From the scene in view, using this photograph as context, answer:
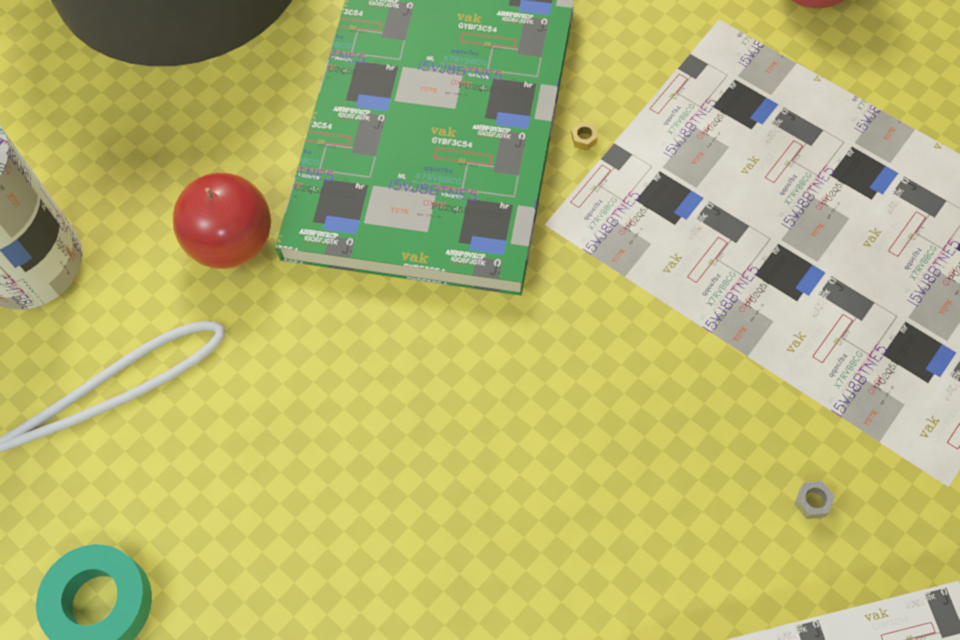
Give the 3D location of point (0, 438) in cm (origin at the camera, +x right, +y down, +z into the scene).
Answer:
(-29.5, 7.3, 72.8)

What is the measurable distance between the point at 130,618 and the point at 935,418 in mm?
488

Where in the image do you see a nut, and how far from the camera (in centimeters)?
(587,130), 80.9 centimeters

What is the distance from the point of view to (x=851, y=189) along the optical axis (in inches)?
30.95

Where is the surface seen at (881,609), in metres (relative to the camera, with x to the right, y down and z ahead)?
(0.214, 0.154, 0.630)

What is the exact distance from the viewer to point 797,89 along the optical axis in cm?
82.1

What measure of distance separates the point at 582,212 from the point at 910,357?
0.744 feet

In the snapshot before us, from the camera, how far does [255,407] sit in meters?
0.737

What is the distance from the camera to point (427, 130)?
0.795 m

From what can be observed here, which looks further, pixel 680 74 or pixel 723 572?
pixel 680 74

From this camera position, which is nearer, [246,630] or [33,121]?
[246,630]

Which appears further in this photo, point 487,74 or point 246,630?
point 487,74

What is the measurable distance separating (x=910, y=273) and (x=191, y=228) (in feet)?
1.500

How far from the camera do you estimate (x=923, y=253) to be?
764 millimetres

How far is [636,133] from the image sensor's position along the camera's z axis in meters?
0.811

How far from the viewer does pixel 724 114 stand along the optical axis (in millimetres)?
815

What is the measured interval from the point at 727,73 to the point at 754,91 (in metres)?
0.023

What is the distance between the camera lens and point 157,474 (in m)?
0.721
